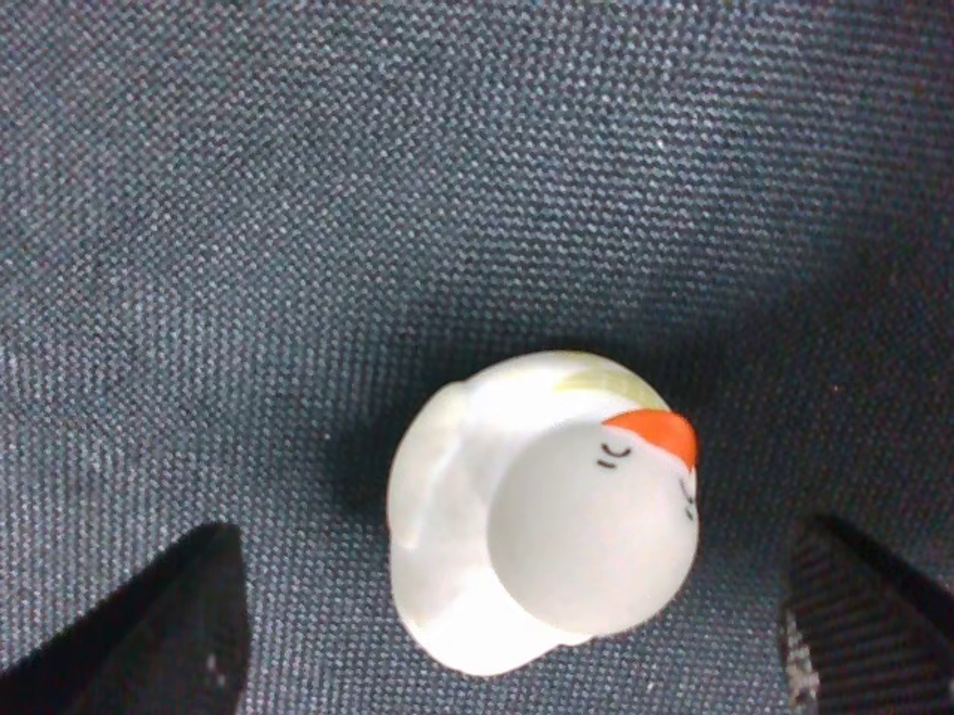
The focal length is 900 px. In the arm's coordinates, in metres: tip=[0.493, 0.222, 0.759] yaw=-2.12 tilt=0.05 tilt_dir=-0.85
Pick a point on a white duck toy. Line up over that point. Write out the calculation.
White duck toy: pixel (544, 517)
Where the gripper would land: (510, 583)
Error right in the picture: about 0.005 m
Error up in the picture: about 0.013 m
Picture right, in the arm's axes = (cos(yaw), sin(yaw)) = (cos(-2.12), sin(-2.12)) = (-0.522, -0.853)
Picture up, in the arm's axes = (-sin(yaw), cos(yaw)) = (0.853, -0.522)
Move = error right * picture right + error up * picture up = 0.005 * (-0.522, -0.853) + 0.013 * (0.853, -0.522) = (0.008, -0.011) m
Target = tip + move = (0.493, 0.222) + (0.008, -0.011) = (0.501, 0.211) m
Distance to move = sqrt(0.008^2 + (-0.011)^2) = 0.014 m
Lined up before moving (within 0.02 m)? 0.014 < 0.02, so yes
